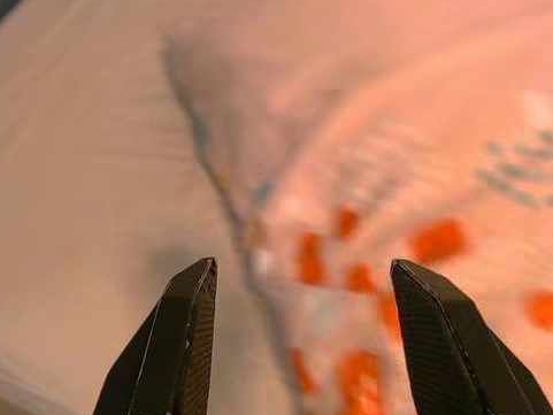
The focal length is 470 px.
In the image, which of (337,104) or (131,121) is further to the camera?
(131,121)

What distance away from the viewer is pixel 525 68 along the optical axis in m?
0.27

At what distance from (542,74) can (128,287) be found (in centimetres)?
34.6

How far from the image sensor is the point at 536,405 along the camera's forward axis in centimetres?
7.1

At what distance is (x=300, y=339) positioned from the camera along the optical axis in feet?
0.90

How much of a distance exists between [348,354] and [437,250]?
0.235 ft

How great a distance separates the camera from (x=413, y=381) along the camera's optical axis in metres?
0.10

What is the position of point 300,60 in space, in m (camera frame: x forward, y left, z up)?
(0.325, -0.017, 0.102)

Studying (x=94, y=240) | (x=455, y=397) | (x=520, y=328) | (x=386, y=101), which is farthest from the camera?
(x=94, y=240)

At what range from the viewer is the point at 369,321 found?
9.56 inches

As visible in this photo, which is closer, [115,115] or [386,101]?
[386,101]

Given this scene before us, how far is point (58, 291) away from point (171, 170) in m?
0.15

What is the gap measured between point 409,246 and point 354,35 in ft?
0.51

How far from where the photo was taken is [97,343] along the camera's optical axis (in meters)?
0.39

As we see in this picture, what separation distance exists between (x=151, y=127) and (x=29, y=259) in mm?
180

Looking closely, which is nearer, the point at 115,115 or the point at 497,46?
the point at 497,46

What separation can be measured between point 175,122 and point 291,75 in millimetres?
212

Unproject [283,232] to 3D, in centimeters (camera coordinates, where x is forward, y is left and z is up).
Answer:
(29.7, -0.4, -1.6)

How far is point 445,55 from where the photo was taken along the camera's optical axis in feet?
0.93

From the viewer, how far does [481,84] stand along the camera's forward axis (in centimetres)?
26.8

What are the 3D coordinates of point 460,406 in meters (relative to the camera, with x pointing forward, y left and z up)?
(0.077, -0.030, -0.033)

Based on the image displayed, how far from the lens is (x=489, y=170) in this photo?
0.804ft

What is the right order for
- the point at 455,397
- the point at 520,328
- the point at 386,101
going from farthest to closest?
1. the point at 386,101
2. the point at 520,328
3. the point at 455,397
